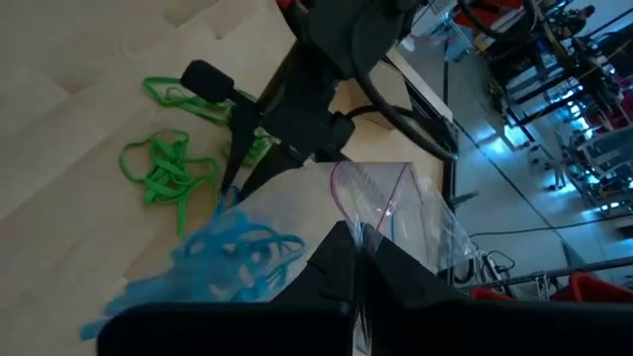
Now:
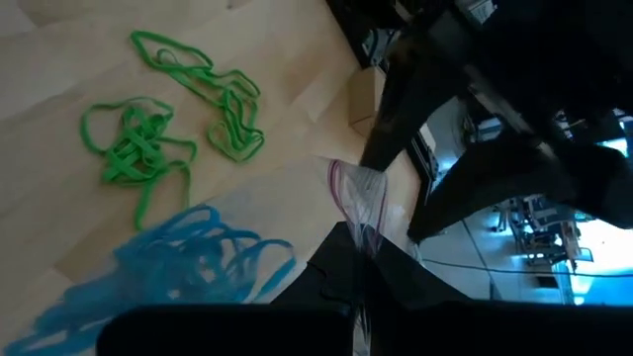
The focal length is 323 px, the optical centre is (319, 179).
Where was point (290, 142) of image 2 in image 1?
hidden
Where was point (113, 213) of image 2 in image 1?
[158, 226]
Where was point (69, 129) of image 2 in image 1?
[111, 167]
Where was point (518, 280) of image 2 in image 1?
[596, 235]
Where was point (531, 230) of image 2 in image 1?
[596, 180]
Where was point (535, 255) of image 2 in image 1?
[609, 206]
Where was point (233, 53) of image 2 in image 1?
[231, 76]
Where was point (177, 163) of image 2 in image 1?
[202, 178]
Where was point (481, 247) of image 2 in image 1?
[541, 209]
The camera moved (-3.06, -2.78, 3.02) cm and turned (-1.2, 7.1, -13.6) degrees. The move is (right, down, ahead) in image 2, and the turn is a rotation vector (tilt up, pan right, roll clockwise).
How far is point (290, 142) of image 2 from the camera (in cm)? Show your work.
In image 1: hidden, so can't triangulate
Estimated depth ≈ 41.2 cm
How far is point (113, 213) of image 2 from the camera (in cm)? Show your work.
In image 1: (158, 226)
Lens distortion: small
Corrected for the turn = (158, 226) rotated by (1.2, -7.1, 13.6) degrees = (99, 175)
Shift in y = 175 − 213 = -38 px
Pixels from centre = 175 − 179 = -4 px
Depth = (focal length × move down − pixels from centre × move ahead) ÷ shift = (323 × (-2.78) − (-4) × 3.02) ÷ (-38) = (-897.94 − (-12.08)) ÷ (-38) = -885.86 ÷ (-38) = 23.3 cm
